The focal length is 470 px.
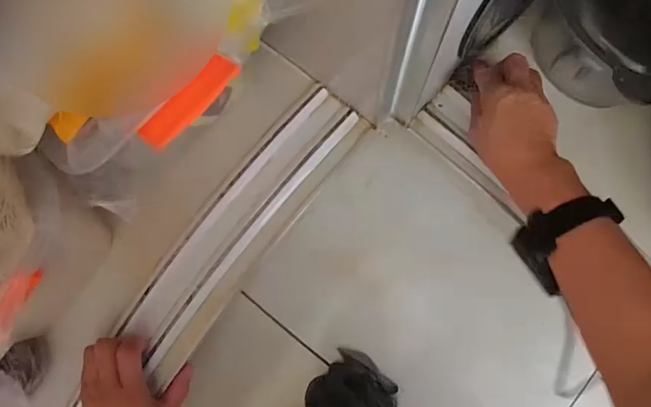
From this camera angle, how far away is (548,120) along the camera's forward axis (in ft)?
1.237

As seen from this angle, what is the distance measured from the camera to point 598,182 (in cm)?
43.5

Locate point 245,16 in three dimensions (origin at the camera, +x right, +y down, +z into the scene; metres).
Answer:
(-0.048, -0.105, 0.245)

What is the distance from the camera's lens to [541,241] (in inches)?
13.23

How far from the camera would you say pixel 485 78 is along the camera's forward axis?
41.1cm

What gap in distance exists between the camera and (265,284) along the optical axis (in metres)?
0.668

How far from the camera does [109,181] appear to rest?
0.446 m

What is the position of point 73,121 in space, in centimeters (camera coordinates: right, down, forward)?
(-17.7, -6.2, 28.7)

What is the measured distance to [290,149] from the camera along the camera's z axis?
0.447m

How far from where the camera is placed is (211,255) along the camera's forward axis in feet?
1.398

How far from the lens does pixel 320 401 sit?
1.697ft
